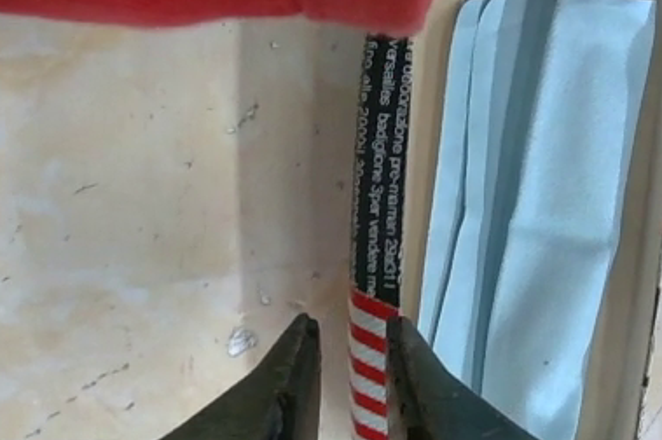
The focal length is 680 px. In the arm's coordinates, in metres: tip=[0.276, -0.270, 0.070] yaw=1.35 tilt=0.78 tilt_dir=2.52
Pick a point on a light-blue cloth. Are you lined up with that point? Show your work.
Light-blue cloth: pixel (551, 177)
Going straight down, the gripper lands at: (287, 282)
Error right in the picture ≈ 0.065 m
Error up in the picture ≈ 0.031 m
Picture right, in the arm's axes = (cos(yaw), sin(yaw)) = (cos(1.35), sin(1.35)) = (0.219, 0.976)
Picture up, in the arm's axes = (-sin(yaw), cos(yaw)) = (-0.976, 0.219)
Move = error right × picture right + error up × picture up = 0.065 × (0.219, 0.976) + 0.031 × (-0.976, 0.219) = (-0.016, 0.070) m
Target = tip + move = (0.276, -0.270) + (-0.016, 0.070) = (0.260, -0.200) m
Distance to move = √((-0.016)² + 0.070²) = 0.072 m
Lined up (within 0.02 m)? 0.072 ≥ 0.02, so no
